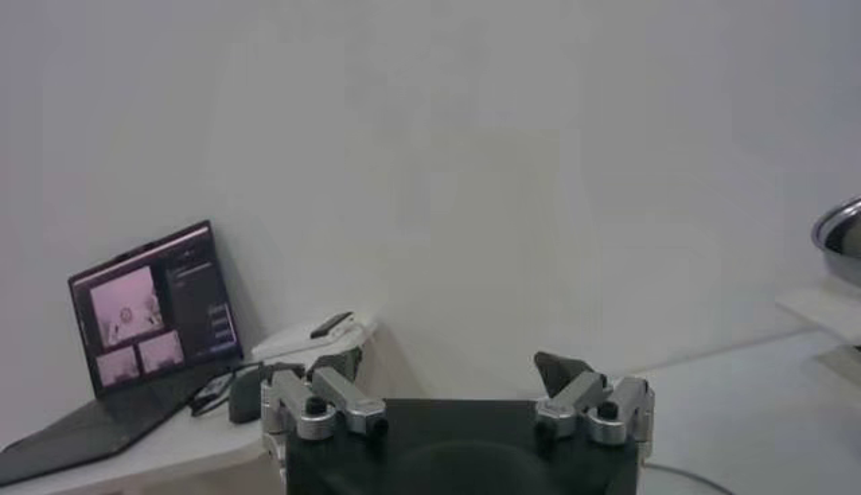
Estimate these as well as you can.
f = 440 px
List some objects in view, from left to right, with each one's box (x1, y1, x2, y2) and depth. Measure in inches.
black laptop: [0, 222, 242, 486]; 32.5 in
black computer mouse: [229, 363, 304, 424]; 19.0 in

